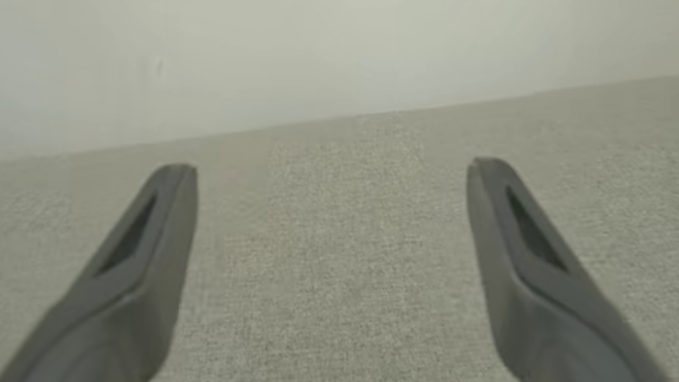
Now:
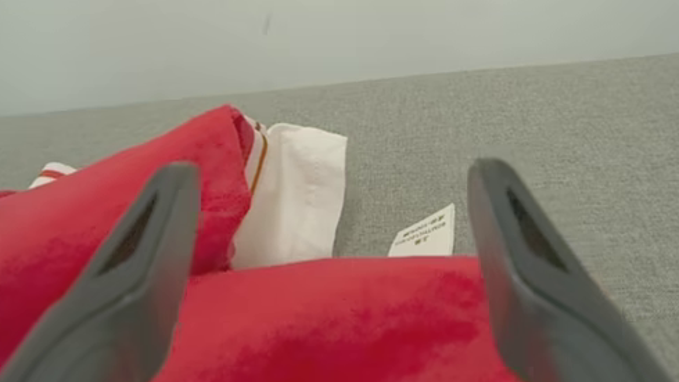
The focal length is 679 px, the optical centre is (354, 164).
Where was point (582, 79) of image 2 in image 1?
[448, 125]
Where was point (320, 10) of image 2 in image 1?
[195, 56]
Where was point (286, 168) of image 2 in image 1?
hidden
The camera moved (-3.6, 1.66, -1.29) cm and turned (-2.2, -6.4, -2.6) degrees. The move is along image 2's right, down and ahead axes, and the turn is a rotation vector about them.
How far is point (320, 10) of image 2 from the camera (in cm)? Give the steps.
In image 1: (195, 56)
Lens distortion: small
With the camera's turn undone = (195, 56) rotated by (2.2, 6.4, 2.6) degrees = (278, 26)
Parallax in x = 278 - 320 = -42 px
Pixels from centre = 278 - 354 = -76 px
Depth = (focal length · move right - pixels from centre · move ahead) / parallax = (679 · (-3.6) - (-76) · (-1.29)) / (-42) = (-2444.4 - 98.04) / (-42) = -2542.44 / (-42) = 60.5 cm
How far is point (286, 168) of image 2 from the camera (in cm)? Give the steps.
In image 1: hidden, so can't triangulate
Estimated depth ≈ 26.5 cm
